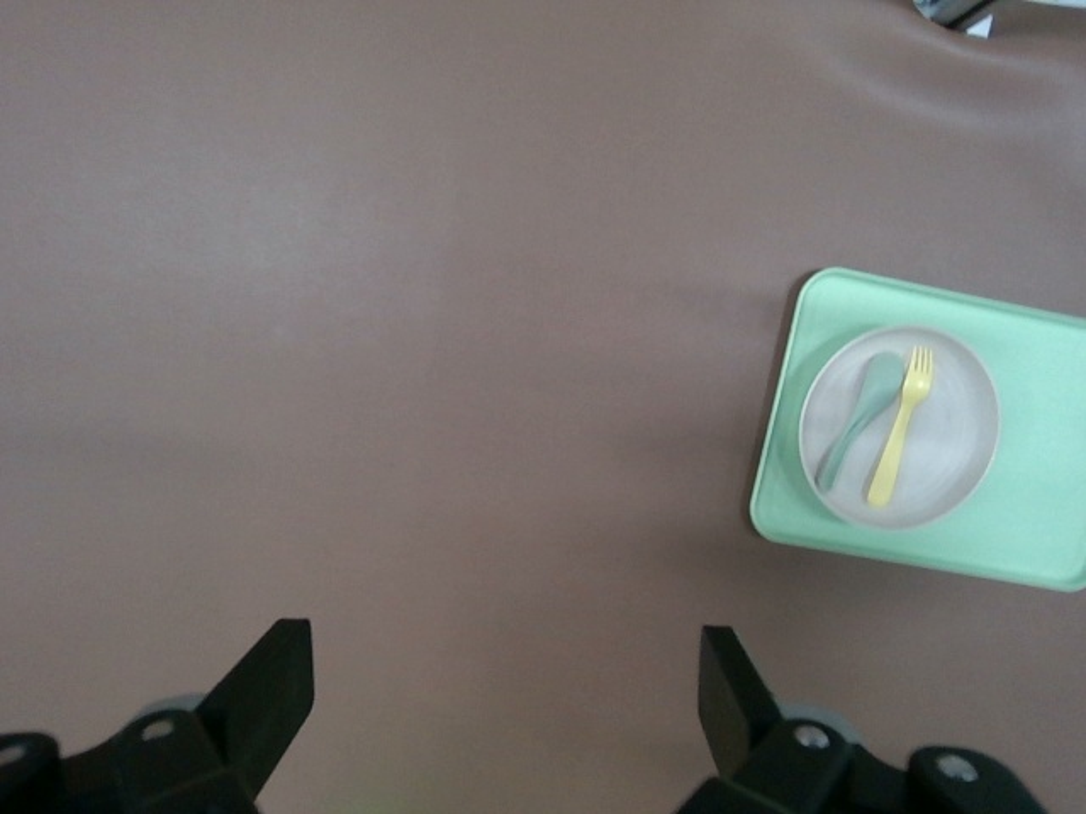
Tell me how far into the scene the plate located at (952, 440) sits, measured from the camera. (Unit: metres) 0.631 m
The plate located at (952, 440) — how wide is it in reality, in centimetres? 18.9 cm
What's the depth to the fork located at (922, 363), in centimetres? 61.5 cm
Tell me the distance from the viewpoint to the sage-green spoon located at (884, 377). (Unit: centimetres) 61.5 cm
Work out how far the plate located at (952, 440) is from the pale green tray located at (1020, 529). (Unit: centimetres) 12.7 cm
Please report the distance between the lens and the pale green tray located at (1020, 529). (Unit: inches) 25.8 in
